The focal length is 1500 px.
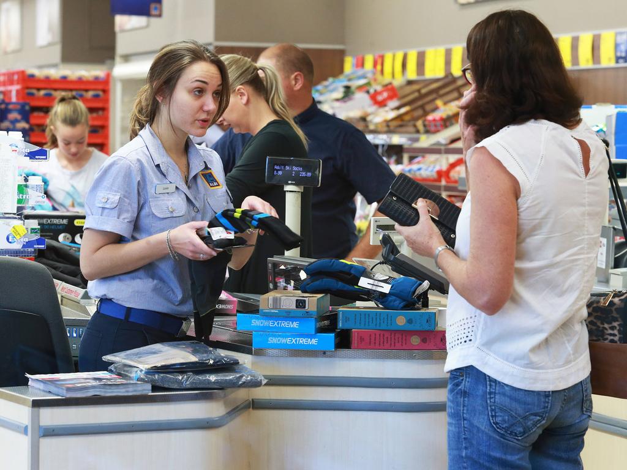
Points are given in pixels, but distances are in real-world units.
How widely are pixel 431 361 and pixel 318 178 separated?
0.97 m

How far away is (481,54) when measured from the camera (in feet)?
10.6

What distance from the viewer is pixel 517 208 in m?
3.13

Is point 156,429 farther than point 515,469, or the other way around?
point 156,429

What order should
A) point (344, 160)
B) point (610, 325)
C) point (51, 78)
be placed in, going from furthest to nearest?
point (51, 78), point (344, 160), point (610, 325)

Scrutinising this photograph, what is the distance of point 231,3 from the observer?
50.9 ft

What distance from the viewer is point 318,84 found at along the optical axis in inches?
643

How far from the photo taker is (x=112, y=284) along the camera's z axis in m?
4.24

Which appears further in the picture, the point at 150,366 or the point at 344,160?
the point at 344,160

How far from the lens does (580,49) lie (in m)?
11.0

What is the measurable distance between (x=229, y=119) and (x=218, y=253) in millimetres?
2083

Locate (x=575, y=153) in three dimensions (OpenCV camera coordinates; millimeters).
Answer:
(563, -174, 3220)

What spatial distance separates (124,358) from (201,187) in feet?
2.49

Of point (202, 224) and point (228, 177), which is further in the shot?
point (228, 177)

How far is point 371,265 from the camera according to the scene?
5.09 meters

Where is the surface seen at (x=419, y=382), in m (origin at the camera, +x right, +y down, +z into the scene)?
(0.31, 0.43, 4.38)

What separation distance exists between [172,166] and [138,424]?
2.80 feet

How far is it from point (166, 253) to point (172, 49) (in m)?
0.65

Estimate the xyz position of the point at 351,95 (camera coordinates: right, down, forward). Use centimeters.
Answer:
(34, -125, 1337)

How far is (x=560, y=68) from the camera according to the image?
3.25 meters

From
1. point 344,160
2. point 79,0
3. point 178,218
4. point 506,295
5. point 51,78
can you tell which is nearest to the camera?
point 506,295

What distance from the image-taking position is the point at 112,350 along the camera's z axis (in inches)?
169

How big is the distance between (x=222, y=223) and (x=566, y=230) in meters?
1.29
